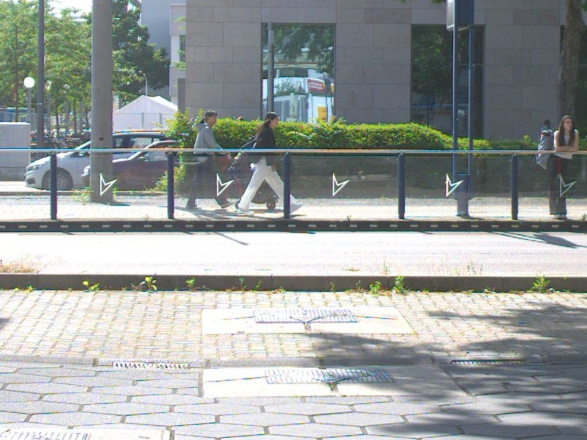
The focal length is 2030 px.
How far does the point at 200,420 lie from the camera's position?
433 inches

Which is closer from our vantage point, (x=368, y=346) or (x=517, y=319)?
(x=368, y=346)

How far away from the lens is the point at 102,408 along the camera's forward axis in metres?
11.4

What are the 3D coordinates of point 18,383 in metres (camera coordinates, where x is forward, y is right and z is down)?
(12.38, -1.66, 0.98)

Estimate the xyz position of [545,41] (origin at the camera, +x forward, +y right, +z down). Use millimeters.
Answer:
(67874, 8452, -5967)

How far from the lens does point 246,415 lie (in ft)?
36.5

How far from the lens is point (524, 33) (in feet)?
223

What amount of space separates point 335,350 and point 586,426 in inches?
146

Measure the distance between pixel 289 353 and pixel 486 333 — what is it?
5.75 feet

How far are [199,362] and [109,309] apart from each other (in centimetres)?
263

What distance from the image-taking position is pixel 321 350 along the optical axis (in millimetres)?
14311

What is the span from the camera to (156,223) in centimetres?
3115

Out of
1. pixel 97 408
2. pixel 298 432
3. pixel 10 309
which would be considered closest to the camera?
pixel 298 432

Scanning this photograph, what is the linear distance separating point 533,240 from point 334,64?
128 ft

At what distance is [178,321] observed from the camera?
51.6 ft

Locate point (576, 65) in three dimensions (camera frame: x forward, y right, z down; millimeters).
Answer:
(67902, 9490, -5150)

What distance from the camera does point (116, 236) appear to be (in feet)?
98.4

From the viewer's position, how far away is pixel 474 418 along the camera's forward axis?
11.1m

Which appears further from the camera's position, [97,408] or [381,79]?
[381,79]

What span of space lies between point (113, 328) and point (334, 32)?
53302mm

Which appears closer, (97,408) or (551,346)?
(97,408)

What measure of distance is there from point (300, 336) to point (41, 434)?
15.6 feet

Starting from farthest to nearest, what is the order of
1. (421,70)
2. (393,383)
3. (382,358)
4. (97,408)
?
(421,70) → (382,358) → (393,383) → (97,408)
